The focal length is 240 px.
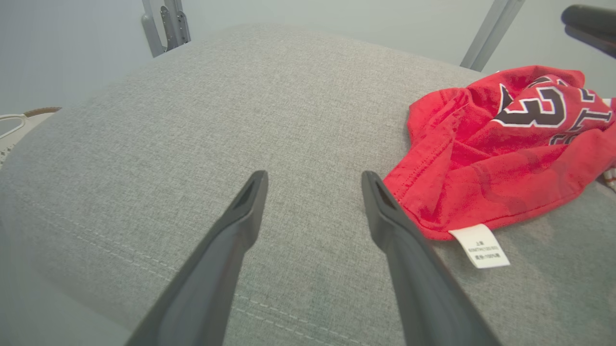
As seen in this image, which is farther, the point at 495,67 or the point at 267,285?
the point at 495,67

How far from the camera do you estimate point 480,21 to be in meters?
0.603

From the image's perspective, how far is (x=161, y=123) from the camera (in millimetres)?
214

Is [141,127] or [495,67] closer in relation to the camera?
[141,127]

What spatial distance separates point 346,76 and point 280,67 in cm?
8.7

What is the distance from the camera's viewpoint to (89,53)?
2.015 feet

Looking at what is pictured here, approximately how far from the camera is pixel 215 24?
2.721 ft

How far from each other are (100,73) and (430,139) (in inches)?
34.88

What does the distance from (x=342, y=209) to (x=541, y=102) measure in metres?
0.221

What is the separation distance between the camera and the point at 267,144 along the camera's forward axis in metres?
0.208

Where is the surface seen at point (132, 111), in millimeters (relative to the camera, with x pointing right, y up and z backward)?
(-172, 51, -223)

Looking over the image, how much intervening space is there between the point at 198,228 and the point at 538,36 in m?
0.887

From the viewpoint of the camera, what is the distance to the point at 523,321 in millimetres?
141

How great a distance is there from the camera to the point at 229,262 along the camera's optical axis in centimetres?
6.9

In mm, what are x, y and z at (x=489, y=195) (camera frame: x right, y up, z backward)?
(140, -25, -179)

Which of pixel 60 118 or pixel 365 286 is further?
pixel 60 118

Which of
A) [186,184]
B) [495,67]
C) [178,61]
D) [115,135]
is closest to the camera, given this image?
[186,184]

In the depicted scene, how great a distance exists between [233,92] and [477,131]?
0.248 metres

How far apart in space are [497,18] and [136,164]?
83.8 centimetres

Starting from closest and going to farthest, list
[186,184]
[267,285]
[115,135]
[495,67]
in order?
[267,285] → [186,184] → [115,135] → [495,67]

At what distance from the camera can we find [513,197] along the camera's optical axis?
6.88 inches

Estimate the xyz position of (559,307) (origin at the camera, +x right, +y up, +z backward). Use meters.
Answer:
(0.168, -0.097, -0.144)

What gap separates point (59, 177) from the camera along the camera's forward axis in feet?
0.577
